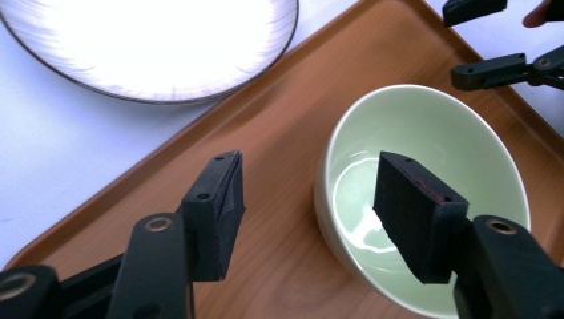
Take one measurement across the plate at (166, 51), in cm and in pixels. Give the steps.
Physical span ≈ 14.2 cm
Edges: (29, 51), (283, 51)
Span in pixels = 283 - 29 = 254 px
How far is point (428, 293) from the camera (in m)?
0.143
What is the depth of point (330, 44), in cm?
23.8
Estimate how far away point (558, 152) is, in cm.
26.3
